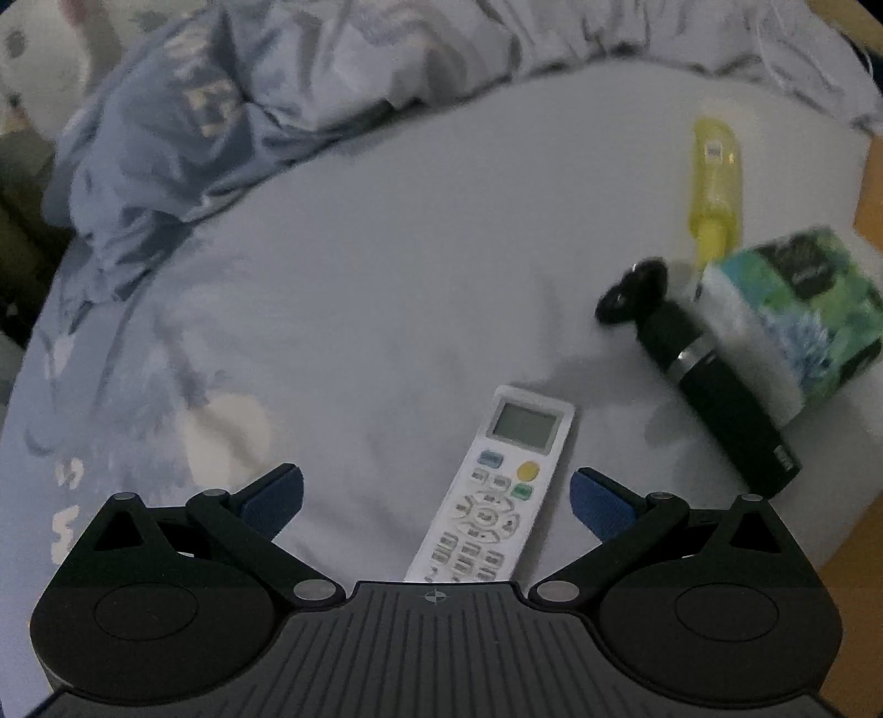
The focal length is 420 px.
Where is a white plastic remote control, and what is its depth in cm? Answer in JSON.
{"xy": [494, 491], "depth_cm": 21.0}
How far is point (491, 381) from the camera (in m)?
0.245
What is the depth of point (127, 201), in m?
0.368
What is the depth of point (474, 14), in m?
0.386
